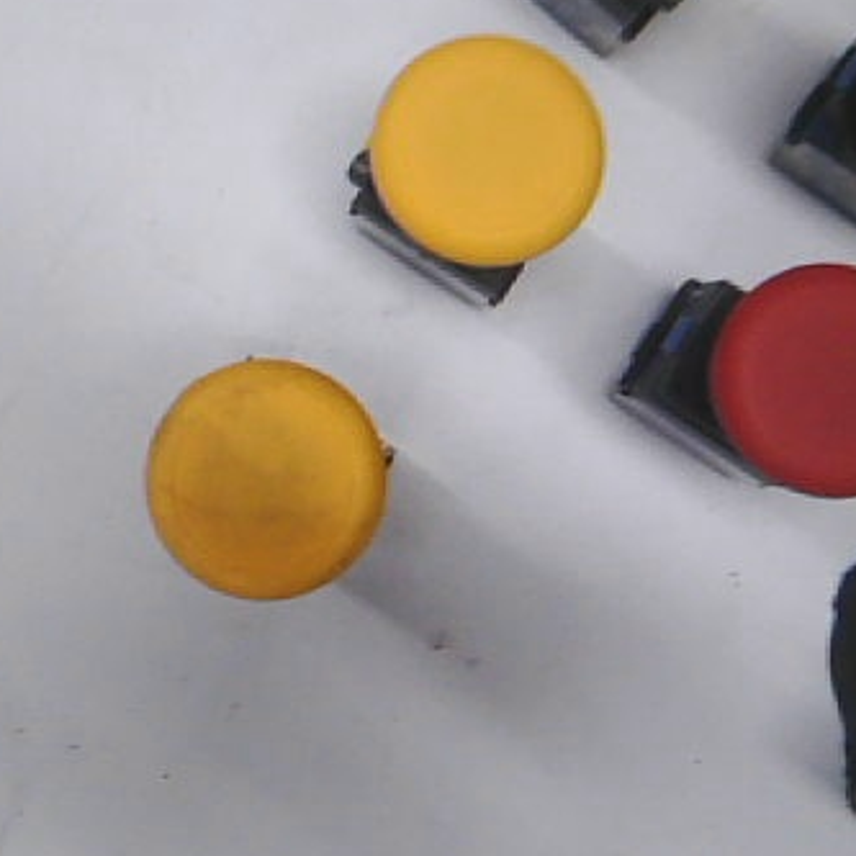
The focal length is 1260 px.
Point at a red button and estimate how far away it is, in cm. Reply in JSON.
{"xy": [829, 361], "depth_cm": 20.4}
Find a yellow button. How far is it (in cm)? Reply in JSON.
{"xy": [268, 484], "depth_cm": 19.8}
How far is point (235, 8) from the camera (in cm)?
27.8
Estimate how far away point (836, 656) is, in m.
0.11
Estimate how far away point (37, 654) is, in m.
0.27
